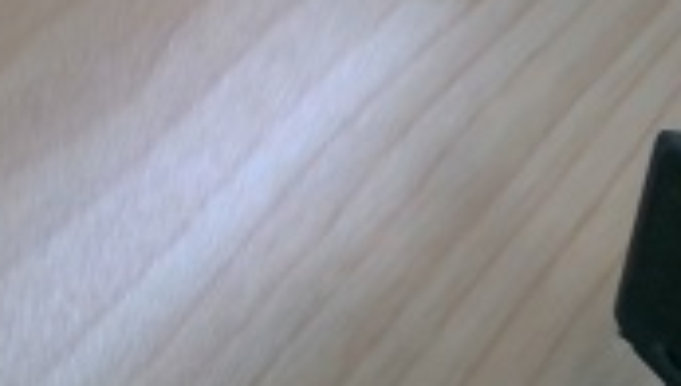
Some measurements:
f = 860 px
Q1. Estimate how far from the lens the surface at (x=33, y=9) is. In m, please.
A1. About 0.125 meters.

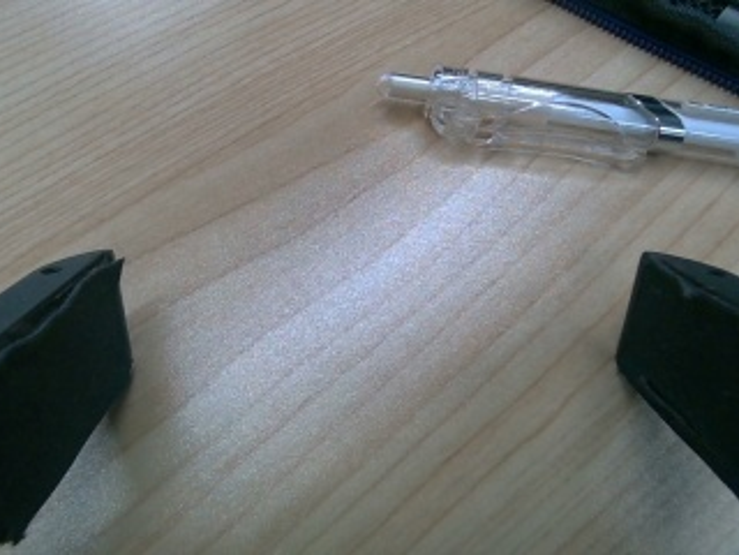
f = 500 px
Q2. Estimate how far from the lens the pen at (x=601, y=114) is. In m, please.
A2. About 0.113 meters.

